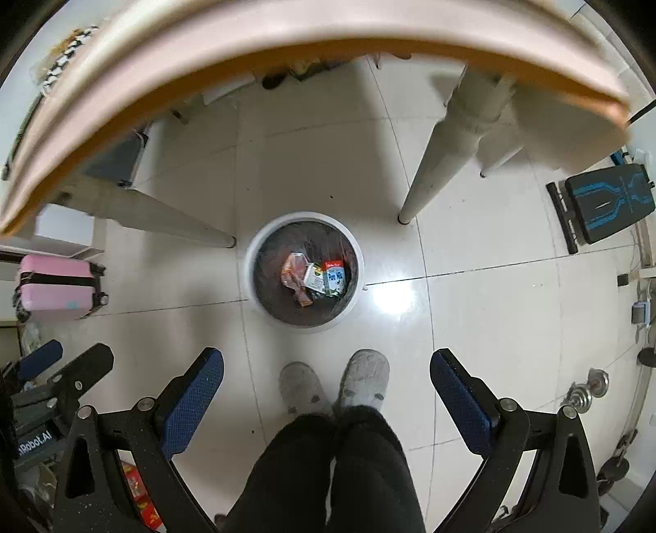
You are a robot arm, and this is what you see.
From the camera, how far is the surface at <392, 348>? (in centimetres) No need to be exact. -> approximately 80 centimetres
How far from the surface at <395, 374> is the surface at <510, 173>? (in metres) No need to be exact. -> approximately 0.95 metres
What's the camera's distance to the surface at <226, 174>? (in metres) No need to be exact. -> approximately 0.85 metres
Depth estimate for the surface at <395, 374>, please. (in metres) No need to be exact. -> approximately 0.79 metres
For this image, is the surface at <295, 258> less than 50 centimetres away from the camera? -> nope
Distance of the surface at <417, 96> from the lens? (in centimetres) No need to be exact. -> approximately 83 centimetres
